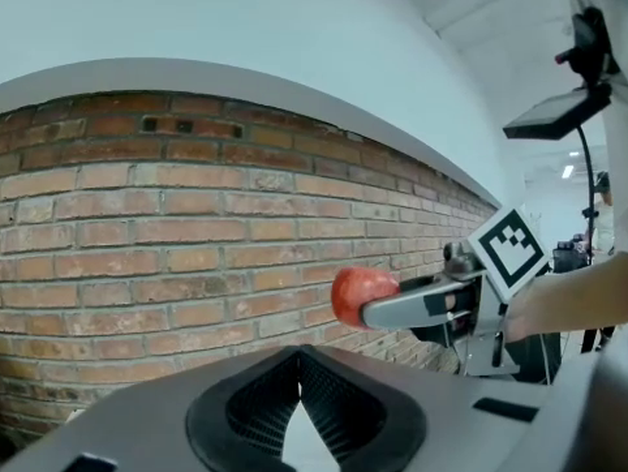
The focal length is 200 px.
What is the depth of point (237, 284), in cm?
41.9
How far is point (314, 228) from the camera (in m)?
0.504
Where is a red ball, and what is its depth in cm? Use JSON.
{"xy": [357, 286], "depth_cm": 19.3}
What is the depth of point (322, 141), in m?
0.503
